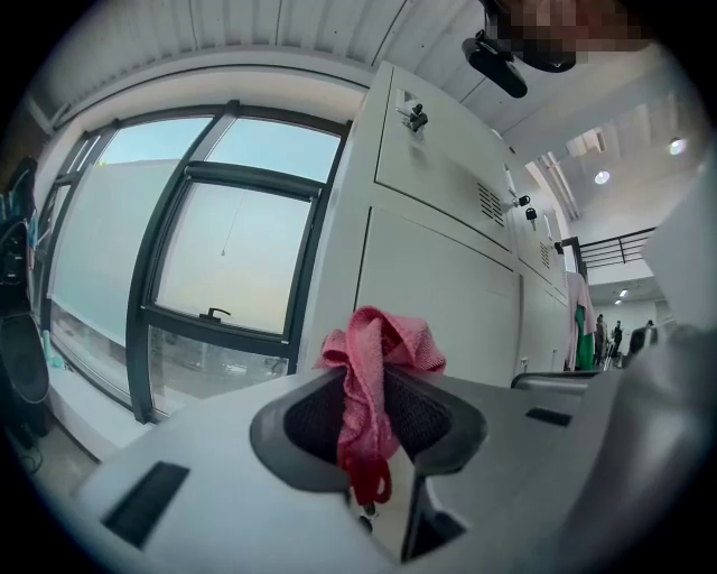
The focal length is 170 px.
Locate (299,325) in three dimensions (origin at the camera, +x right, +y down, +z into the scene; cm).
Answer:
(-28.4, 18.9, 74.3)

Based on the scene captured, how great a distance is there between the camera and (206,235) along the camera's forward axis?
0.65m

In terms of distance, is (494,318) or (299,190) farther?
(299,190)

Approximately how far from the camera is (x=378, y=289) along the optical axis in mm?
140

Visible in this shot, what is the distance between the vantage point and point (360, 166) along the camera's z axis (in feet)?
0.49

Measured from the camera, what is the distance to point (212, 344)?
1.997ft

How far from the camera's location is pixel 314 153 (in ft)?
2.94

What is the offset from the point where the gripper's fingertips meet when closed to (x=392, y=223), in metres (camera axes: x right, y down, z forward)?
(0.022, -0.111, 0.043)

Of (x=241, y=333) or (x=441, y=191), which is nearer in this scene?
(x=441, y=191)

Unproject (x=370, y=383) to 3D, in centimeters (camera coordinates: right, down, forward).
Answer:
(0.5, 5.5, 8.6)

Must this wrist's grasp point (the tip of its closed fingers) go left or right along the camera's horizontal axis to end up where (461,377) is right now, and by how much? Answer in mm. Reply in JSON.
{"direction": "right", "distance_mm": 107}

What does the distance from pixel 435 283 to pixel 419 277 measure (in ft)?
0.07

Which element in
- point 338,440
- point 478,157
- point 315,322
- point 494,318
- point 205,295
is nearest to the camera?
point 338,440

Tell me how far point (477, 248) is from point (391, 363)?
0.19 metres

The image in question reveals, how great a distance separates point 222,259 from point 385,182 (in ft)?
2.81

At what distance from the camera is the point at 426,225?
0.547 feet

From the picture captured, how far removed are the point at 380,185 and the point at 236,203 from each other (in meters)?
0.92

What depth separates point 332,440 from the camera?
72mm

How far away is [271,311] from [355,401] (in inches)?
30.21

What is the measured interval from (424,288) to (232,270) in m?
0.85

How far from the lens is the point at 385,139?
0.17 metres

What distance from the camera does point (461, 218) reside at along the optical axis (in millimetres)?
190

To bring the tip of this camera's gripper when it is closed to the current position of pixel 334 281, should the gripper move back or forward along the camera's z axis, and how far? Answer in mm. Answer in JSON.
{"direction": "forward", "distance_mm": 19}

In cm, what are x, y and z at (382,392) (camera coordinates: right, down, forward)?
(1.2, 6.2, 8.7)

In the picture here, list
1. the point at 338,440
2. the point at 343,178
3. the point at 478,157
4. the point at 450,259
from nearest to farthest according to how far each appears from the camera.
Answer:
1. the point at 338,440
2. the point at 343,178
3. the point at 450,259
4. the point at 478,157

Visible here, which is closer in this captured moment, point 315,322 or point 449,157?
point 315,322

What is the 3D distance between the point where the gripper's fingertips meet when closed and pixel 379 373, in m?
0.02
